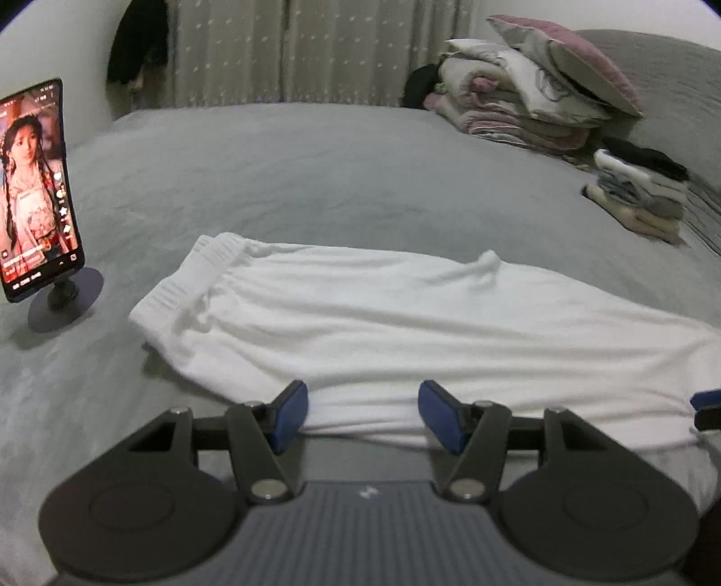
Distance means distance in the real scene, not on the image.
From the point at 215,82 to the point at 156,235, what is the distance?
7.699 ft

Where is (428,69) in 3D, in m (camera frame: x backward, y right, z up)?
(-1.635, 0.355, 1.457)

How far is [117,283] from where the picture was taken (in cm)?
21.5

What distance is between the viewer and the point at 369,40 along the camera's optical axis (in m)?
1.806

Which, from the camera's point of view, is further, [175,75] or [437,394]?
[175,75]

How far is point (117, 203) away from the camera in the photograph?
334 mm

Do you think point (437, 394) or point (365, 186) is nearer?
point (437, 394)

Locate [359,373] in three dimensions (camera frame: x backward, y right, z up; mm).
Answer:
(-173, -5, -34)

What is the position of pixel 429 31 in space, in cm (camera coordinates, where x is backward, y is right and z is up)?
(-177.8, 43.3, 201.8)

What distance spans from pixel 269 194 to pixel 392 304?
23.9 centimetres

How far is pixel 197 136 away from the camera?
25.15 inches

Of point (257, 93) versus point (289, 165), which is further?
point (257, 93)

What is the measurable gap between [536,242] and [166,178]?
51.0cm

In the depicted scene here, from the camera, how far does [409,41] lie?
71.73 inches

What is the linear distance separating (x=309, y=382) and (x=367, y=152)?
1.696 feet

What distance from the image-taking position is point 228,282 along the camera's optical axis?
0.212 metres

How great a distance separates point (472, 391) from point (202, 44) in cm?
267.3

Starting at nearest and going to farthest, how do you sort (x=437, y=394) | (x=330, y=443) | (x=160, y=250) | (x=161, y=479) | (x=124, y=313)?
(x=161, y=479), (x=437, y=394), (x=330, y=443), (x=124, y=313), (x=160, y=250)

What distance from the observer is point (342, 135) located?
2.192ft

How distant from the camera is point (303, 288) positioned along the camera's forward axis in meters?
0.222

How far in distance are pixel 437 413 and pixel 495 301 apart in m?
0.146

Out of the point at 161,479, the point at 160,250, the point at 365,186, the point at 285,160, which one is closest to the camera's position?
the point at 161,479

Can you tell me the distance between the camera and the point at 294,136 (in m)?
0.637
